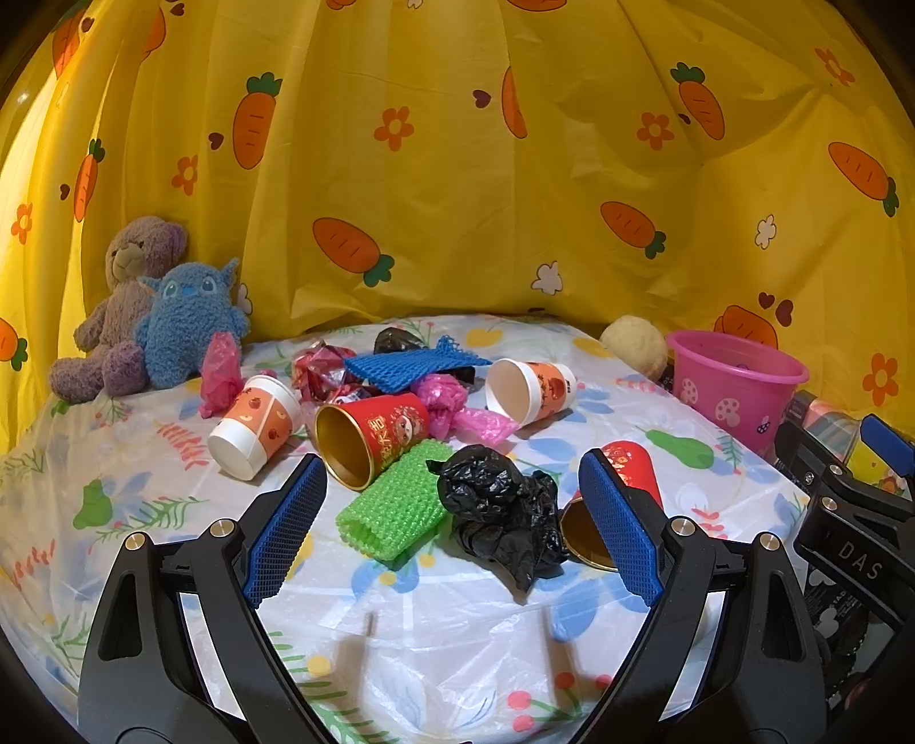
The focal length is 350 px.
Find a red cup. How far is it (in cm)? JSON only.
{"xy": [370, 419], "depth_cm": 25.7}
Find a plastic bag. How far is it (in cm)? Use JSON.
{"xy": [506, 513], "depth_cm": 19.0}
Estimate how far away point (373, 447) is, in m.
0.247
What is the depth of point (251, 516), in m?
0.073
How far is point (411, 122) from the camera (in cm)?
47.5
